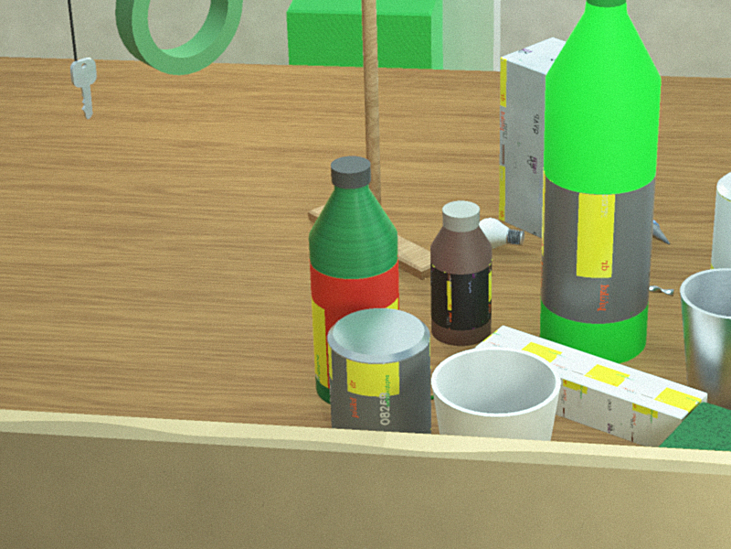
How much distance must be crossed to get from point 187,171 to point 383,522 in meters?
0.925

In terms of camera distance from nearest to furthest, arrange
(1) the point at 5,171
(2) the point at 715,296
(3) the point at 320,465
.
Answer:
1. (3) the point at 320,465
2. (2) the point at 715,296
3. (1) the point at 5,171

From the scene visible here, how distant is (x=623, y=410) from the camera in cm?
132.5

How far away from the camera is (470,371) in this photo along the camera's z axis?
1.255m

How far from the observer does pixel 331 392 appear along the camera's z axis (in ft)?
4.220

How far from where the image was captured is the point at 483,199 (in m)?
1.698

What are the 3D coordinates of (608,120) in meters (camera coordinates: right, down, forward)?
(0.182, -0.115, 1.324)

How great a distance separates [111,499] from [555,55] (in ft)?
2.613

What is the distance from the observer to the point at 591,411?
1.345 m

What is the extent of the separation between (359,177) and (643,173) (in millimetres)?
224

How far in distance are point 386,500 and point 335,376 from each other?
383 mm

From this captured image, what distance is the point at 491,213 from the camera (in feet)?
5.487

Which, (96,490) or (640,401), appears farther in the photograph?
(640,401)

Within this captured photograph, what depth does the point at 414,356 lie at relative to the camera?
125.1 cm

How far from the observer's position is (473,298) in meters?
1.443

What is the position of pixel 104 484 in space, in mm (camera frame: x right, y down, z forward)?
(-134, 108, 910)

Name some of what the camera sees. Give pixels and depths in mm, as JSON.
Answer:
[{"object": "key", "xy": [84, 81], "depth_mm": 1342}, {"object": "can", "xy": [380, 372], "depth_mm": 1246}]

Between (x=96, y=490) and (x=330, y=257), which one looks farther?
(x=330, y=257)
